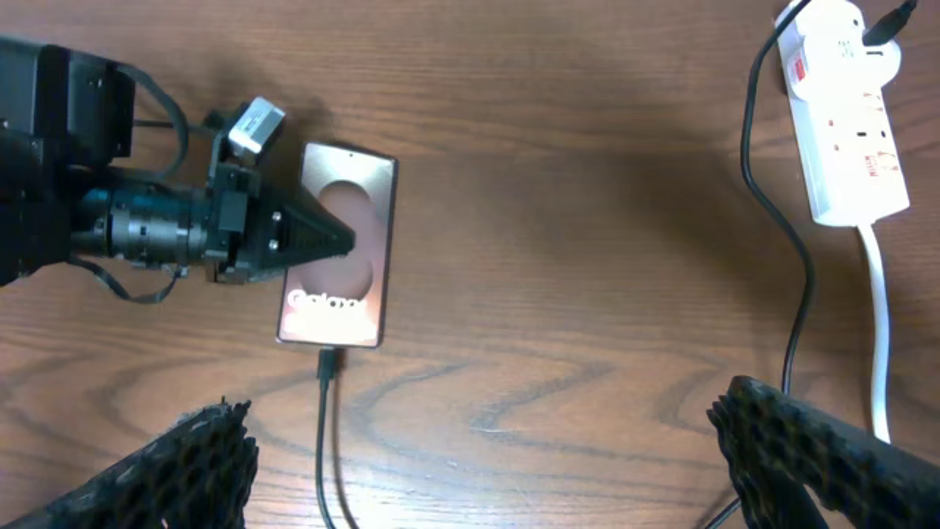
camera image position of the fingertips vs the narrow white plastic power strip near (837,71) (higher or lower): Lower.
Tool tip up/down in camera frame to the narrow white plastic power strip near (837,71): Up.
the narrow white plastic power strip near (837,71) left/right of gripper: Right.
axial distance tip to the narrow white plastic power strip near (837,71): 328 millimeters.
